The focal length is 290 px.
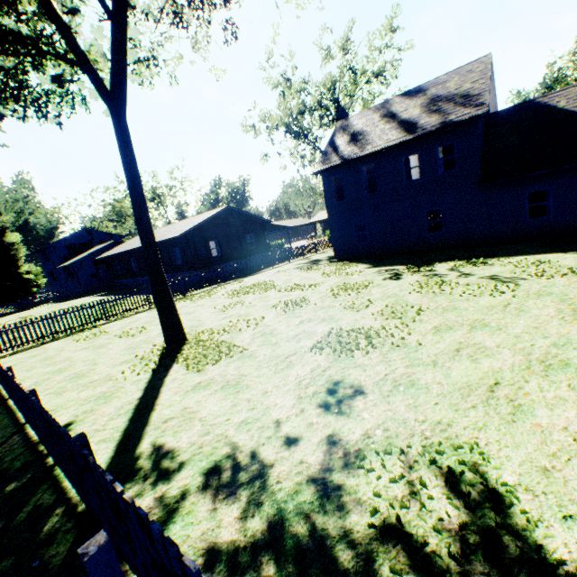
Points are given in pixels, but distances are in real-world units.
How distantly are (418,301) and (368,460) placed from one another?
654 centimetres

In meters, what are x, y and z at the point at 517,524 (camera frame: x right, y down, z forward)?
(2.02, 2.07, 2.54)

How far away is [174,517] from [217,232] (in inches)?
1090

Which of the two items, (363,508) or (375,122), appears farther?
(375,122)

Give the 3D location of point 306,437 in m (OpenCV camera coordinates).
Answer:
(0.26, 2.12, 4.11)

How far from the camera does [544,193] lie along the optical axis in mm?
21188

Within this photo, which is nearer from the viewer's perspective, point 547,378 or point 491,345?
point 547,378

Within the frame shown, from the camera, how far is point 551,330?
224 inches

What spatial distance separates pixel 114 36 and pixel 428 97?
63.0 ft

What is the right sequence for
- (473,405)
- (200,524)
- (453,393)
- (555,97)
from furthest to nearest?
1. (555,97)
2. (453,393)
3. (473,405)
4. (200,524)

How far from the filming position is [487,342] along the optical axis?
5.74 meters

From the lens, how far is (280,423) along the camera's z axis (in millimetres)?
4535

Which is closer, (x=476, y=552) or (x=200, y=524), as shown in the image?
(x=476, y=552)

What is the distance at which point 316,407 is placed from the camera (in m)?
4.76

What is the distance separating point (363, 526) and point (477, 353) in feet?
13.1

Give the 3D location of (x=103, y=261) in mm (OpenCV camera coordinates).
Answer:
(-26932, -3997, 41938)

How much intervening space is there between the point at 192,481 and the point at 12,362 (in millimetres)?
12483

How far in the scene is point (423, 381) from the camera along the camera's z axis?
4.87m

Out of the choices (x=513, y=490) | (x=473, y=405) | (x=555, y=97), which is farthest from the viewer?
(x=555, y=97)

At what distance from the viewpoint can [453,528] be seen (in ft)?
8.54

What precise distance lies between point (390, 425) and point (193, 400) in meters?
3.76

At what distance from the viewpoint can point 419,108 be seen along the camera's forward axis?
62.6 ft

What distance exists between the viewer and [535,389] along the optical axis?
164 inches
